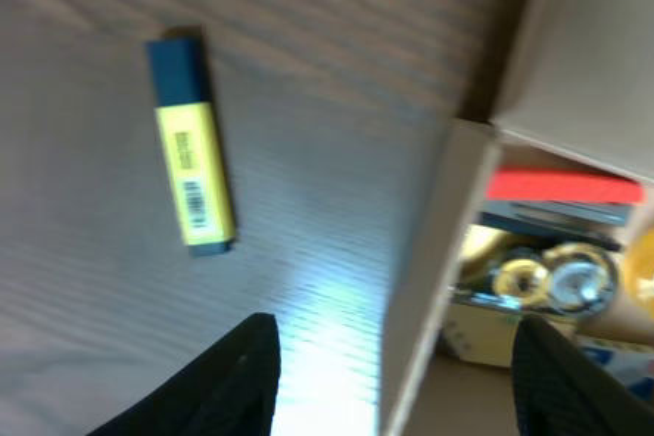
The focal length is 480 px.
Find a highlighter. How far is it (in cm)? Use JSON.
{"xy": [174, 53], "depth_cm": 23.7}
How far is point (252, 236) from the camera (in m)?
0.272
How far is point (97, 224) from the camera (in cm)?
26.9
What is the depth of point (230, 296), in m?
0.279
